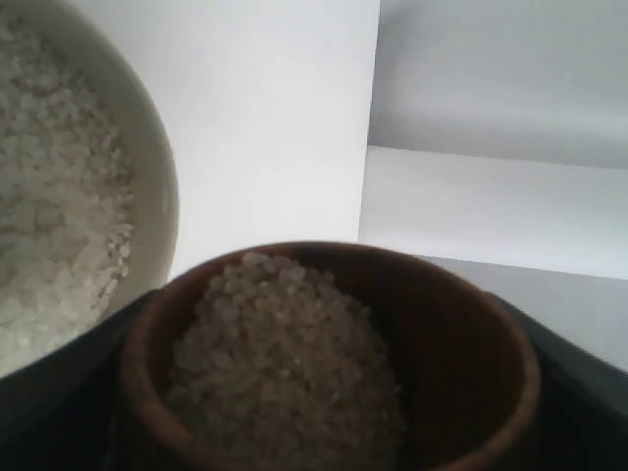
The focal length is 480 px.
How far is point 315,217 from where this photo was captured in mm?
330

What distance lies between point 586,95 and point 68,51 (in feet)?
1.021

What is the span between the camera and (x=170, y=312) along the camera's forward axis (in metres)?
0.100

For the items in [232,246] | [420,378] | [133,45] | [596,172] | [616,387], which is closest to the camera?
[616,387]

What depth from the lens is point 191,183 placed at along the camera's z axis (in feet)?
0.782

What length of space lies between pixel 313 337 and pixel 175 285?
33mm

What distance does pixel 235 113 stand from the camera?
260 millimetres

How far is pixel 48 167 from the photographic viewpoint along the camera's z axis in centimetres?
14.0

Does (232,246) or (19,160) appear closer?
(19,160)

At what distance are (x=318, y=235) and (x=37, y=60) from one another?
0.224 m

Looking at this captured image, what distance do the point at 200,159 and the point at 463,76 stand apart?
23.1 cm

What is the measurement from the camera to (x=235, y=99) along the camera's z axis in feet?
0.854

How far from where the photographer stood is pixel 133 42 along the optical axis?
0.208 meters

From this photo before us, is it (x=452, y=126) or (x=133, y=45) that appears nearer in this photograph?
(x=133, y=45)

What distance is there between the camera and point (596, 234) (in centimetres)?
30.7

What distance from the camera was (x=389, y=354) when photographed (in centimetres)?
11.9

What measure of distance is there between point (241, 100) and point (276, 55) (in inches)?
1.66

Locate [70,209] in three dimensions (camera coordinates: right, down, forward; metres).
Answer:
(-0.073, -0.002, 0.147)

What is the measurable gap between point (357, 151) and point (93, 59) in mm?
249

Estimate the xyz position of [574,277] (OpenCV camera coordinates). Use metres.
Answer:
(0.187, 0.044, 0.350)

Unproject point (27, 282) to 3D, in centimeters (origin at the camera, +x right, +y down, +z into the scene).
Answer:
(-8.1, 1.9, 13.9)

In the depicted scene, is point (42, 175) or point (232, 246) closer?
point (42, 175)

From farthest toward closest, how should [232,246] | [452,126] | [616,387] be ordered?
[452,126]
[232,246]
[616,387]
